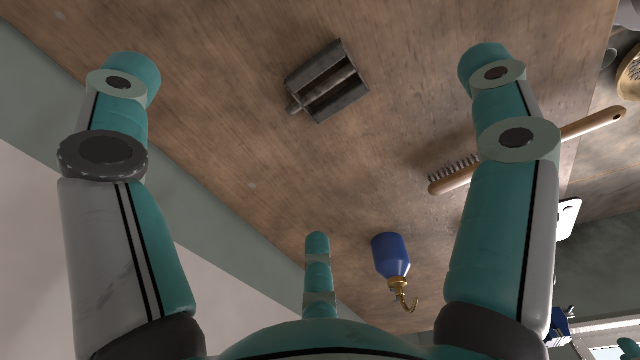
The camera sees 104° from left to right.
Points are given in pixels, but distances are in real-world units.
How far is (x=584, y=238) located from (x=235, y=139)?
2.887 metres

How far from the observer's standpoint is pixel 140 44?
0.977ft

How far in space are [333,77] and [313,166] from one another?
163 millimetres

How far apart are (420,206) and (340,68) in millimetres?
335

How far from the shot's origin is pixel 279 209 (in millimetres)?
516

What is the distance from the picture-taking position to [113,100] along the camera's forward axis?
0.077 m

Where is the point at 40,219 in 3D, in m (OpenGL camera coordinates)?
(-0.276, -0.039, -0.249)

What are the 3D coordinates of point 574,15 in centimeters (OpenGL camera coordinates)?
(29.3, 19.0, -29.1)

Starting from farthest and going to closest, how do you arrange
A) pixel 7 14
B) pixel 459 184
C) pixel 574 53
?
pixel 459 184, pixel 574 53, pixel 7 14

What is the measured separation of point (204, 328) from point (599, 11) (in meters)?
0.643

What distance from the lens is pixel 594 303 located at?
5.911 ft

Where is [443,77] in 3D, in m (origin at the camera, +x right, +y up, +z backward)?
(0.165, 0.137, -0.337)

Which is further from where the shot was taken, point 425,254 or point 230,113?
point 425,254

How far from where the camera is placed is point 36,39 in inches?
11.46

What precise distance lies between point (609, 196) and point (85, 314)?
2.895 metres

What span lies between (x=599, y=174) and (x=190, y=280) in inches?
99.03

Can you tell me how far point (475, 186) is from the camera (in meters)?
0.066

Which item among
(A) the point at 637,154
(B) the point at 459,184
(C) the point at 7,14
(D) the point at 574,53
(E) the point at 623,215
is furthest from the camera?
(E) the point at 623,215

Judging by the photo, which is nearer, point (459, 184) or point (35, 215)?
point (35, 215)

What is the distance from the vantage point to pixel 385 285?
31.08 inches

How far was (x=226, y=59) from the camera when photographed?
31.2 cm

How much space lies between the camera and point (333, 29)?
29.3cm

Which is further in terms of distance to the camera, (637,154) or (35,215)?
(637,154)
